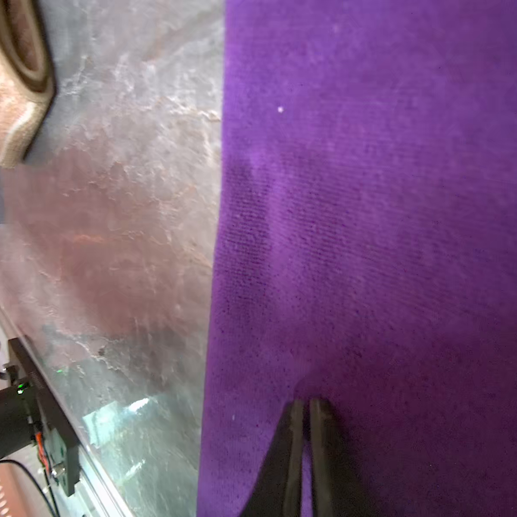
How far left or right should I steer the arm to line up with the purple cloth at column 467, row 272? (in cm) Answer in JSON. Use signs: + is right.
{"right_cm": 3.9}
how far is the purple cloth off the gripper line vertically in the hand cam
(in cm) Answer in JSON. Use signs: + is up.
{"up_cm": 5.3}
